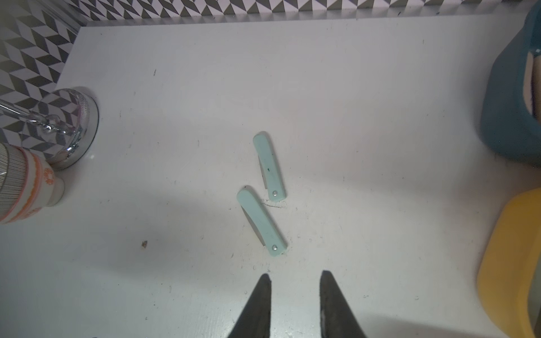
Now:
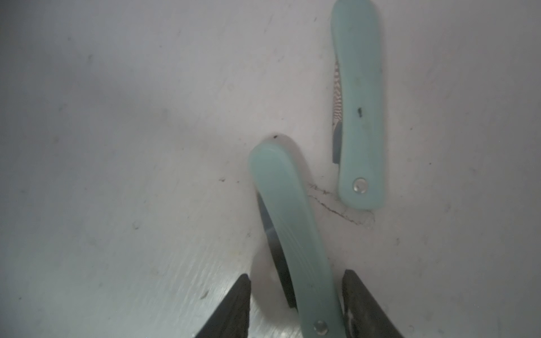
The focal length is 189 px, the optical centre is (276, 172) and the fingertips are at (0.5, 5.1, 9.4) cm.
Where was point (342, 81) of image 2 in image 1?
[261, 162]
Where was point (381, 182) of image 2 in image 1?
[281, 189]
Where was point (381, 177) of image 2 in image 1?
[281, 188]
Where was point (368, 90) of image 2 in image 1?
[270, 161]
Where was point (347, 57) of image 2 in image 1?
[260, 154]
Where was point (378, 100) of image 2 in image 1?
[274, 163]
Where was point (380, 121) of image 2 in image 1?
[276, 170]
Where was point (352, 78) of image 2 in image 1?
[263, 159]
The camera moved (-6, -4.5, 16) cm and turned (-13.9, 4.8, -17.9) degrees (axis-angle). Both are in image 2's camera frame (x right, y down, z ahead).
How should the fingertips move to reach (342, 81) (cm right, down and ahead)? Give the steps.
Match in image 1: (261, 162)
Lens distortion: small
Without the rotation = (261, 162) rotated by (13.9, -4.8, 17.9) degrees = (255, 108)
Disparity in x = 255 - 342 = -87 px
Pixels from centre = 255 - 276 = -21 px
Depth = (focal length * move right - pixels from centre * move ahead) / disparity = (189 * (-6) - (-21) * 16) / (-87) = (-1134 - (-336)) / (-87) = -798 / (-87) = 9.2 cm
Right of the camera ~ 3.2 cm
Down from the camera ~ -4.1 cm
Offset = (right, down, depth) - fingertips = (3.2, -4.1, 9.2) - (0.5, 5.1, 9.4) = (2.7, -9.2, -0.2) cm
Would the fingertips close on that exact spot? no
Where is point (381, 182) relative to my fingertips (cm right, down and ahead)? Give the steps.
Match in image 1: (281, 189)
Lens distortion: small
Without the rotation = (281, 189) rotated by (13.9, -4.8, 17.9) degrees = (267, 142)
Disparity in x = 267 - 381 = -114 px
Pixels from centre = 267 - 276 = -9 px
Depth = (focal length * move right - pixels from centre * move ahead) / disparity = (189 * (-6) - (-9) * 16) / (-114) = (-1134 - (-144)) / (-114) = -990 / (-114) = 8.7 cm
Right of the camera = (x - centre x) * depth / focal length = (381 - 276) * 8.7 / 189 = 4.8 cm
Down from the camera = (y - centre y) * depth / focal length = (182 - 172) * 8.7 / 189 = 0.5 cm
Offset = (right, down, depth) - fingertips = (4.8, 0.5, 8.7) - (0.5, 5.1, 9.4) = (4.3, -4.6, -0.7) cm
Would the fingertips close on that exact spot? no
